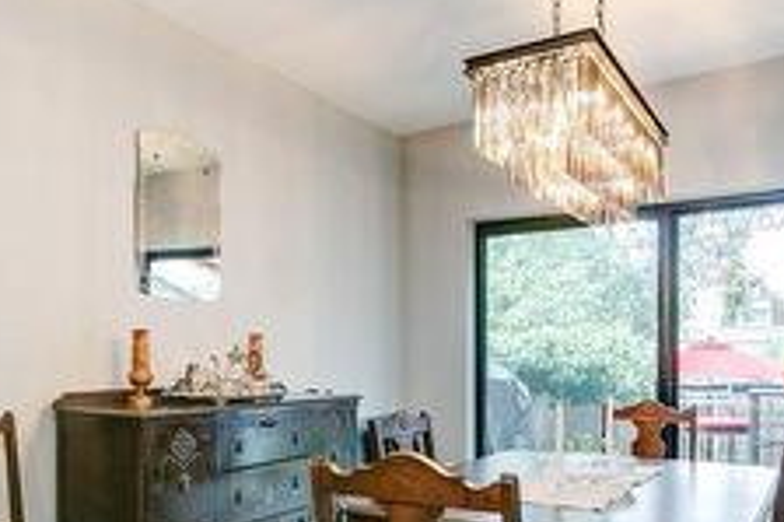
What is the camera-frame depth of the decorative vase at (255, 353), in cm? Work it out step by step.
Opposite edges: (254, 331), (256, 381)
Actual size parallel to the image plane ≈ 24.3 cm
Apparent size = √((256 - 254)² + (381 - 331)²) = 50 px
Focal length ≈ 760 px
Depth = focal length · actual size / apparent size = 760 · 24.3 / 50 = 369.4 cm
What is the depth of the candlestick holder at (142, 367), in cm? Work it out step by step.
Opposite edges: (141, 326), (140, 407)
Actual size parallel to the image plane ≈ 33.2 cm
Apparent size = √((141 - 140)² + (407 - 326)²) = 81 px
Depth = focal length · actual size / apparent size = 760 · 33.2 / 81 = 311.5 cm
